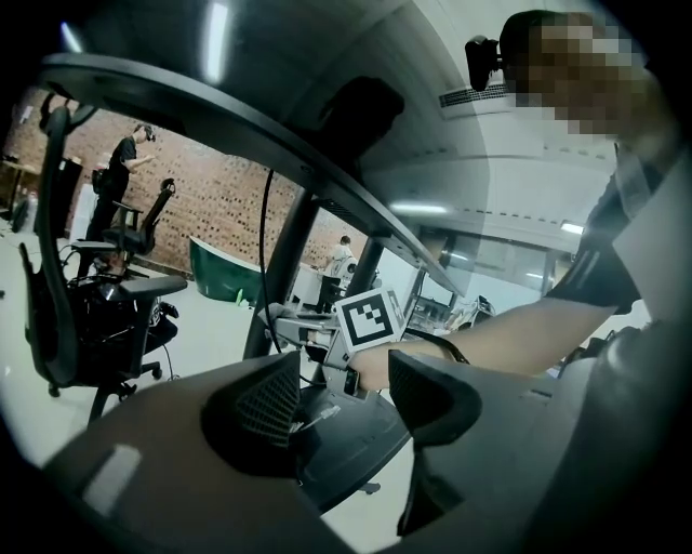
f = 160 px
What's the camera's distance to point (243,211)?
2277 mm
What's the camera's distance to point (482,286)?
2692 mm
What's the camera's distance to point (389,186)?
172 mm
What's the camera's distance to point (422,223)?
237 mm
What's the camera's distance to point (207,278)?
1739 mm
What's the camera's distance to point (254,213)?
2400 mm
